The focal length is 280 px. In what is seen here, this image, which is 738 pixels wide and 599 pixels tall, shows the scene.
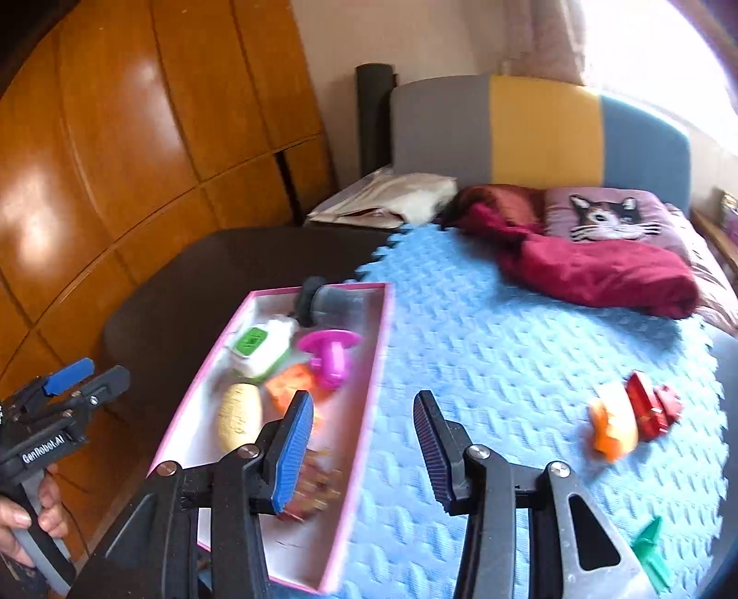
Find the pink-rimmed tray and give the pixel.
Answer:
(365,392)

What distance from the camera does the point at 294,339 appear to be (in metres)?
0.32

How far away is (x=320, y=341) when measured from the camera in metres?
0.25

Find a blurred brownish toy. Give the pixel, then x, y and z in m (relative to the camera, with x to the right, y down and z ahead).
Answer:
[318,484], at (-0.029, 0.109, 0.165)

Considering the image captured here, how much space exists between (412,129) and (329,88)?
632 mm

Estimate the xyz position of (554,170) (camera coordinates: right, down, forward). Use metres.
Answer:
(0.588, -0.465, 0.632)

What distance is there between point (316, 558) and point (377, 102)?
1.29 metres

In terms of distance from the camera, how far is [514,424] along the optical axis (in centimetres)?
19.9

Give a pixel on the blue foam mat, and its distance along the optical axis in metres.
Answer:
(508, 369), 0.239 metres

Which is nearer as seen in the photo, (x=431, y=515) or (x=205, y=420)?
(x=431, y=515)

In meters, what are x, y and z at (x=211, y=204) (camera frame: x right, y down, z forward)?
(-0.561, -0.433, 0.881)

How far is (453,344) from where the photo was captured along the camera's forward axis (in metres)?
0.27

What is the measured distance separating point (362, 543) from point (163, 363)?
388 mm

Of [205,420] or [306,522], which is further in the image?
[205,420]

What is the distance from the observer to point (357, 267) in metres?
0.42

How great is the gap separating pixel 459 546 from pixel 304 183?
1.40m

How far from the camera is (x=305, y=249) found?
52.6cm

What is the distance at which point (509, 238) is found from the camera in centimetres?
34.6

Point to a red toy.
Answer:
[652,408]

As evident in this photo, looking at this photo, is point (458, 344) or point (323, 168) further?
point (323, 168)

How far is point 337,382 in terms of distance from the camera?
24.2 cm
